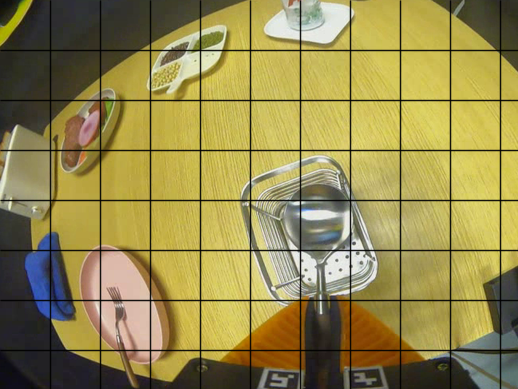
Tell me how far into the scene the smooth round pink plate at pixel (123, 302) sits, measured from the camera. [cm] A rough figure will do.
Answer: Around 33 cm
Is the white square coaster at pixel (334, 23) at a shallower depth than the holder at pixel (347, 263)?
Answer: No
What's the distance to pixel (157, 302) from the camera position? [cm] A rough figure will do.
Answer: Around 29 cm
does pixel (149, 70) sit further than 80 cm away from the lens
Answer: No
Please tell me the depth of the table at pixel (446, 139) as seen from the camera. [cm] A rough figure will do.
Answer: Around 23 cm
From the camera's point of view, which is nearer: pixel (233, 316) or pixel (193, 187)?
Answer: Pixel (233, 316)
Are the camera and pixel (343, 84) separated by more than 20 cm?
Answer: Yes
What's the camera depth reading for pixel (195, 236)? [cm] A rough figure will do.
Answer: Around 31 cm
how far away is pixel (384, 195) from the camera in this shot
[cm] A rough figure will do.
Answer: Around 24 cm
